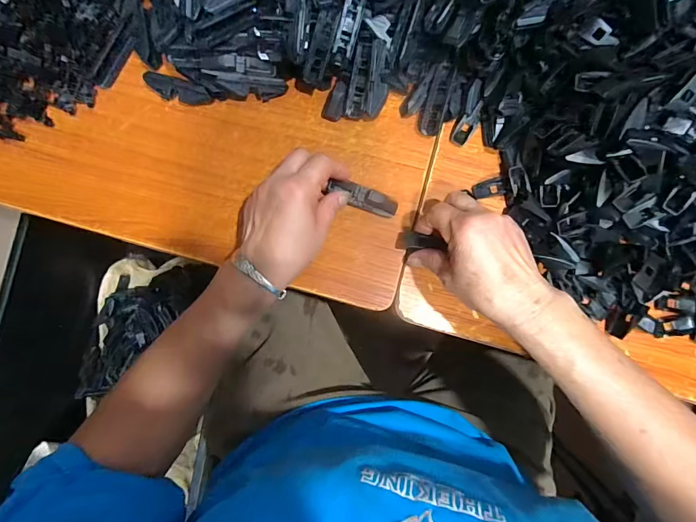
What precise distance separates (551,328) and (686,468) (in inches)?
4.52

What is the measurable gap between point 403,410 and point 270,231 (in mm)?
252

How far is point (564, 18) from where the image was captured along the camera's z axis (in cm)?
32.0

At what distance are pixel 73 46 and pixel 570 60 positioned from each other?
19.53 inches

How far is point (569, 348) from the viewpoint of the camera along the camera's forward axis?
0.262 m

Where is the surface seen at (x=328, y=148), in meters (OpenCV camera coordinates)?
(-0.021, -0.121, 0.389)

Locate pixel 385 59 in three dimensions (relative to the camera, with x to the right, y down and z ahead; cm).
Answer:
(3.8, -20.5, 36.9)

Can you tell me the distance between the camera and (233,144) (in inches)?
15.39

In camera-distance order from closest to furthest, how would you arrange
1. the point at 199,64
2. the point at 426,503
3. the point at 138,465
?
1. the point at 426,503
2. the point at 138,465
3. the point at 199,64

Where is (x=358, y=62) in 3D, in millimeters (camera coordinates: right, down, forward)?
(11, -207, 378)

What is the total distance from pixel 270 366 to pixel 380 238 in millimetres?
205

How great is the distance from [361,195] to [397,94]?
13.0 cm

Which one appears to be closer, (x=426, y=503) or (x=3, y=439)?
(x=426, y=503)

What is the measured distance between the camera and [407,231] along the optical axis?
375mm

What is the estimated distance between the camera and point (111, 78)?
1.303ft

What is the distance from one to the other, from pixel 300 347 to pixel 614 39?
44.9 cm

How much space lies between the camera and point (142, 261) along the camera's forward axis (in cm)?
88.3

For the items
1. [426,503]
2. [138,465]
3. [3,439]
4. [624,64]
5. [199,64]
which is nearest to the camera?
[426,503]

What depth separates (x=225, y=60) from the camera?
36.4 centimetres

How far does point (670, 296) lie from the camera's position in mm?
375

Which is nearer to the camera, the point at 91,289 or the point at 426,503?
the point at 426,503

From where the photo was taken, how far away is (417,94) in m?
0.383
